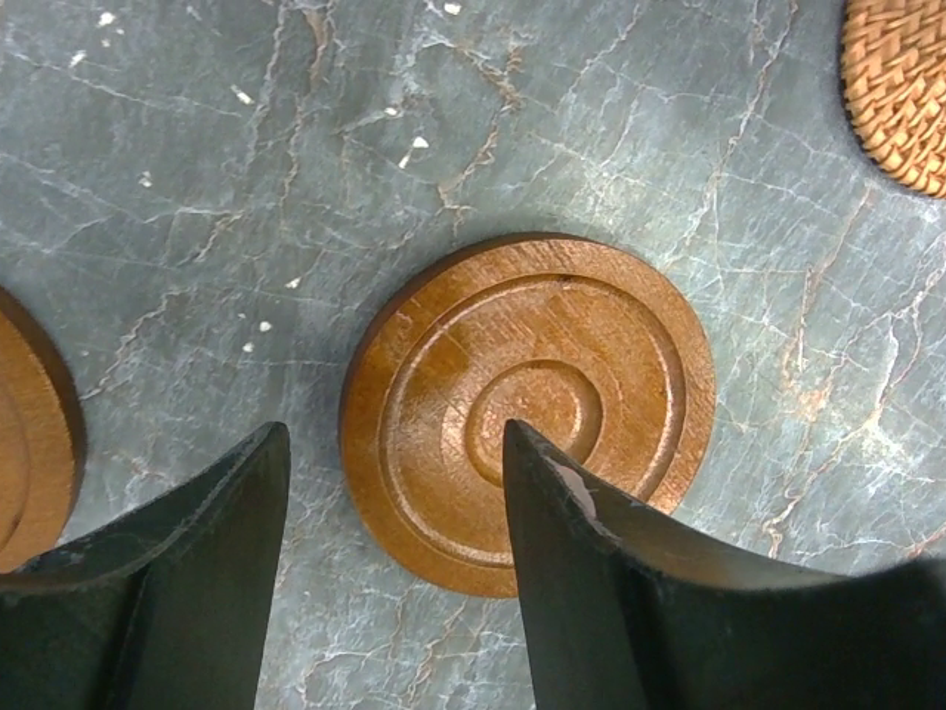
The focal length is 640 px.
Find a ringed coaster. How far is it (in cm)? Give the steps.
Pixel: (537, 332)
Opposite edges: (353, 495), (692, 311)
Size in the image = sqrt((692 - 353)**2 + (495 - 311)**2) = 386 px
Actual size ~ 10.6 cm
Distance from the camera = focal length * actual size / size in the image = 640 * 10.6 / 386 = 17.6 cm
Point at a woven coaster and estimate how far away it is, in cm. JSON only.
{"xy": [929, 88], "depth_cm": 17.1}
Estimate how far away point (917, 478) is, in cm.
22.4
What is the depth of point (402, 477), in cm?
17.7
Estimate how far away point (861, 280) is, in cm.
19.4
